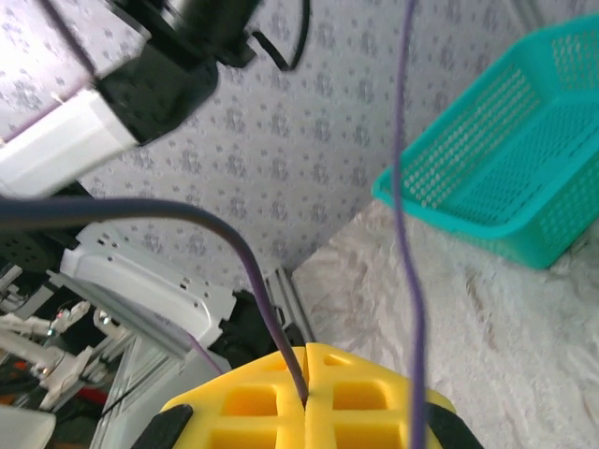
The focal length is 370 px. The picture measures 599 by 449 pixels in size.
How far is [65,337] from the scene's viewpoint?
126.3 cm

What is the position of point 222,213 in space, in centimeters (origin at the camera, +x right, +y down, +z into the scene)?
(-15.9, -2.3, 74.2)

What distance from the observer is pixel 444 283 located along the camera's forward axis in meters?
0.459

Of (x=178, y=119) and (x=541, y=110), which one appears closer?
(x=178, y=119)

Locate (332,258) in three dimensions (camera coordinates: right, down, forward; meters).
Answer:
(0.059, 0.063, 0.681)

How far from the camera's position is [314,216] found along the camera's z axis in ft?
2.595

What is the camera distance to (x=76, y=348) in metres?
1.277

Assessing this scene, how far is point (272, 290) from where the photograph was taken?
0.752m

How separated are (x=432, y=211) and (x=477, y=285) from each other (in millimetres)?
108

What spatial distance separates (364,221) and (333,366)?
63.2 centimetres

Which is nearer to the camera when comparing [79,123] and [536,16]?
[79,123]

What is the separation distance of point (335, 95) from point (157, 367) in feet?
2.390

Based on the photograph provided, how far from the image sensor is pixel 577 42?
48.5cm

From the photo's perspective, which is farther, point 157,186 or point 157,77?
point 157,186

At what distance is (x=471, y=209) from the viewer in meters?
0.513

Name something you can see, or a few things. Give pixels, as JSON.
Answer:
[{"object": "dark wire", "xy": [267, 312]}]

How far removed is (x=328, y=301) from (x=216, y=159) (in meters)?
0.344

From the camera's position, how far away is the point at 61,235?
385 millimetres
